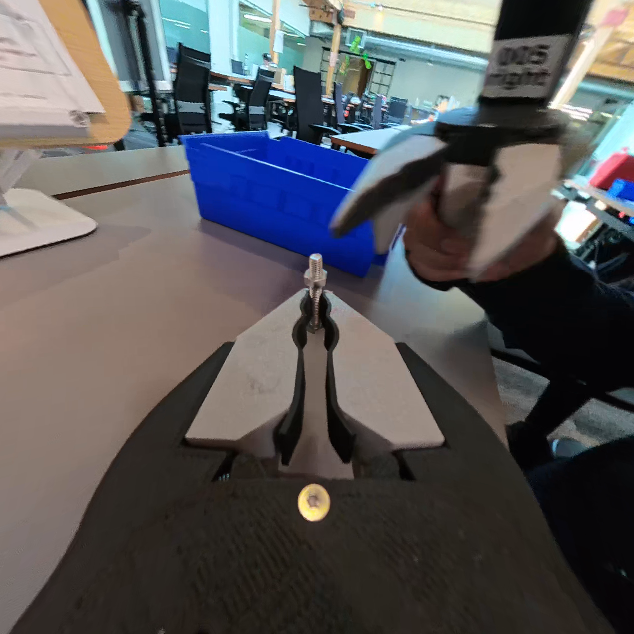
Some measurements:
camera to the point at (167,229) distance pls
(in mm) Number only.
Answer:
359
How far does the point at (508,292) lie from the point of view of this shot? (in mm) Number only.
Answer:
250
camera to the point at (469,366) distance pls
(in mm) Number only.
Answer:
263
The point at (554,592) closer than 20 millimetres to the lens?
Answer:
no
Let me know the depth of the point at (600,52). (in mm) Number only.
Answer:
4804
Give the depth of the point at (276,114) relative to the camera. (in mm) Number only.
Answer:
4374
